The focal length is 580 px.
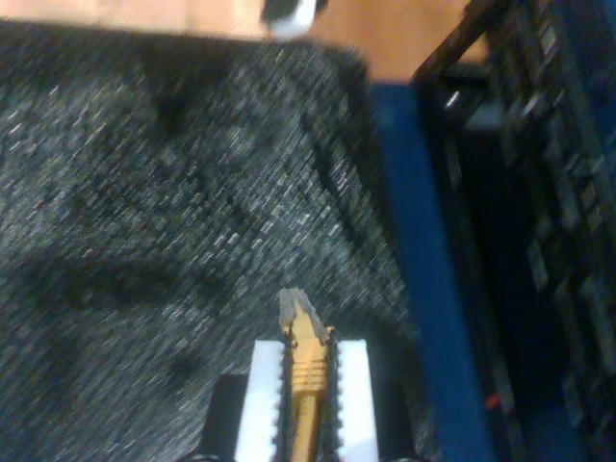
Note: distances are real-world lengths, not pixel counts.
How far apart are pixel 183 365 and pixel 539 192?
0.311 m

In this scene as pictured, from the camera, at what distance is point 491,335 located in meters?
0.546

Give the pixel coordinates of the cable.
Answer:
(305, 361)

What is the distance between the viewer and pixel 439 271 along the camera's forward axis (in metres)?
0.569

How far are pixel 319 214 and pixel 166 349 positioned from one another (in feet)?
0.568

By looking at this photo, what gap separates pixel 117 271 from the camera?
17.98 inches

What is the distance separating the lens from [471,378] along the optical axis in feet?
1.804

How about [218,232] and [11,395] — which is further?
[218,232]

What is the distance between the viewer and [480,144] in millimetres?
542

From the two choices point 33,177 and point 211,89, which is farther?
point 211,89

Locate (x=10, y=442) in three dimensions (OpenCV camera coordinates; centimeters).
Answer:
(-21.1, 14.7, 40.6)

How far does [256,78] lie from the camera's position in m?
0.536

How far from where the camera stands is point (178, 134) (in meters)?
0.499

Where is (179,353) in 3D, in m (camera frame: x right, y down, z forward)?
(-0.105, 0.097, 0.456)

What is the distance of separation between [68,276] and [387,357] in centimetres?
26.7

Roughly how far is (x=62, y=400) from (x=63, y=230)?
12.6cm

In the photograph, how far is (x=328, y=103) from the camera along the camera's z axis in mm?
554

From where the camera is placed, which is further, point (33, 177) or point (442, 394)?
point (442, 394)
